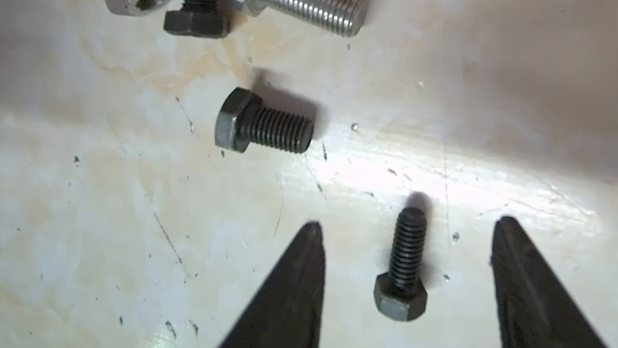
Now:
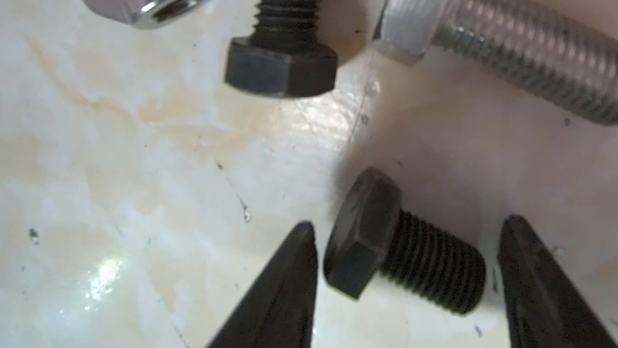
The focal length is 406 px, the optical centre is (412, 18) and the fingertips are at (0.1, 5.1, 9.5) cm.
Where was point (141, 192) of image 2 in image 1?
[136, 122]
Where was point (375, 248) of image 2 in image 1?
[231, 115]
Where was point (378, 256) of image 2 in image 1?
[233, 118]
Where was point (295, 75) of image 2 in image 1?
[195, 22]
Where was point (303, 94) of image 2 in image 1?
[202, 34]
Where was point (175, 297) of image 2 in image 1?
[154, 190]
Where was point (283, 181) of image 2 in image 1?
[210, 103]
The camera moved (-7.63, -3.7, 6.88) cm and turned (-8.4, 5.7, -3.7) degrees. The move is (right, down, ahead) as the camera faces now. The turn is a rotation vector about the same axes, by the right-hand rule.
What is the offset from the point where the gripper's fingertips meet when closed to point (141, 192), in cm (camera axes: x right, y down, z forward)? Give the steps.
Match in image 1: (136, 122)
Lens distortion: small
With the camera's turn undone = (136, 122) rotated by (8.4, -5.7, 3.7) degrees = (76, 46)
Parallax in y = 46 - 192 = -146 px
Pixels from centre = 46 - 18 = 28 px
Depth = (focal length × move down - pixels from centre × move ahead) / parallax = (406 × (-3.7) - 28 × 6.88) / (-146) = (-1502.2 - 192.64) / (-146) = -1694.84 / (-146) = 11.6 cm
Right of the camera ≈ -7.7 cm
Down from the camera ≈ 4.6 cm
Offset = (right, down, depth) - fingertips = (-7.7, 4.6, 11.6) - (0.1, 5.1, 9.5) = (-7.8, -0.5, 2.1) cm
Between the fingers? no
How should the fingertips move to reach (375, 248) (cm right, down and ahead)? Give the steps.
Match in image 1: (231, 115)
Lens distortion: small
With the camera's turn undone = (231, 115) rotated by (8.4, -5.7, 3.7) degrees = (181, 44)
Parallax in y = 44 - 248 = -204 px
Pixels from centre = 44 - 18 = 26 px
Depth = (focal length × move down - pixels from centre × move ahead) / parallax = (406 × (-3.7) - 26 × 6.88) / (-204) = (-1502.2 - 178.88) / (-204) = -1681.08 / (-204) = 8.2 cm
Right of the camera ≈ -0.7 cm
Down from the camera ≈ 4.4 cm
Offset = (right, down, depth) - fingertips = (-0.7, 4.4, 8.2) - (0.1, 5.1, 9.5) = (-0.8, -0.7, -1.3) cm
Between the fingers? maybe
